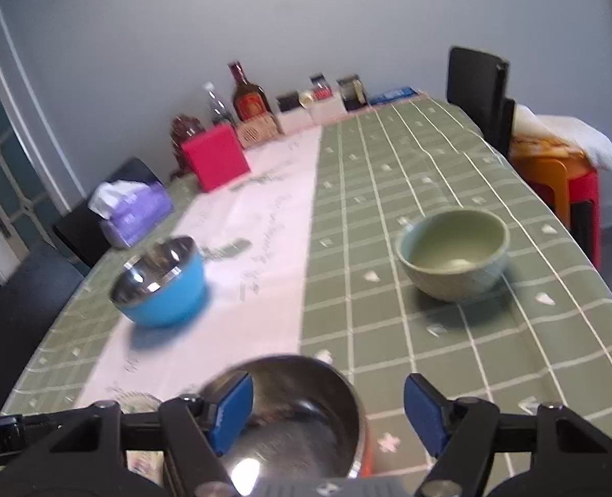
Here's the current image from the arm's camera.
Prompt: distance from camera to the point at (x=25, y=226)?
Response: roughly 63.8 inches

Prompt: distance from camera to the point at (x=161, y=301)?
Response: roughly 16.0 inches

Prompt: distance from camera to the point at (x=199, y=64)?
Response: roughly 42.1 inches

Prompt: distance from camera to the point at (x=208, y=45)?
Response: roughly 40.9 inches

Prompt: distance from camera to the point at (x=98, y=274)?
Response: roughly 28.4 inches

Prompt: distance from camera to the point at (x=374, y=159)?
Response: roughly 26.4 inches

